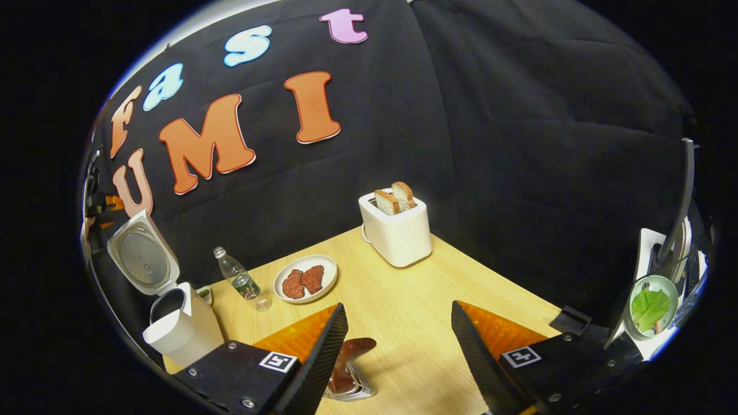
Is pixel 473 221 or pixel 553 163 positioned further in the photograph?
pixel 473 221

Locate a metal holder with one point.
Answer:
(359, 390)

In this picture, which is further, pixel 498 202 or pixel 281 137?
pixel 498 202

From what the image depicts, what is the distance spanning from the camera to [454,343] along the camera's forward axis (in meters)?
0.272

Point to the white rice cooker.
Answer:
[180,332]

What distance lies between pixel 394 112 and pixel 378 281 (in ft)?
2.275

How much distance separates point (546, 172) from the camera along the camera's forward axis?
51.7cm

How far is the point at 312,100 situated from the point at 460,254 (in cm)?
72.5

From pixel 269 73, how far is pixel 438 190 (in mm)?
914

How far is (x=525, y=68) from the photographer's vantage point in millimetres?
413

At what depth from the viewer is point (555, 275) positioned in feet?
1.833

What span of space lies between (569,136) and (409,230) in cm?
58.9

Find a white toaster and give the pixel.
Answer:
[396,231]

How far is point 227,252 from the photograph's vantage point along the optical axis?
691 mm

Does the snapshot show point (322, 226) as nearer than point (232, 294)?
No

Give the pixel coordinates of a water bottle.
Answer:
(237, 279)

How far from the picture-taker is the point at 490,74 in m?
0.540

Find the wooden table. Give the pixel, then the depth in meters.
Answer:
(419, 341), 0.299 meters

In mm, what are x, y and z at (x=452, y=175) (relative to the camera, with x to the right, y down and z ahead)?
(394, -176, 966)

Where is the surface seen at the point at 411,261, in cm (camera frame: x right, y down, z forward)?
(10.2, 15.0, 50.1)

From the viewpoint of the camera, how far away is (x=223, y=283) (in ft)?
2.059

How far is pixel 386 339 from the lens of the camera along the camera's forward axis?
323 mm

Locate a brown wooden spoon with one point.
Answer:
[349,354]
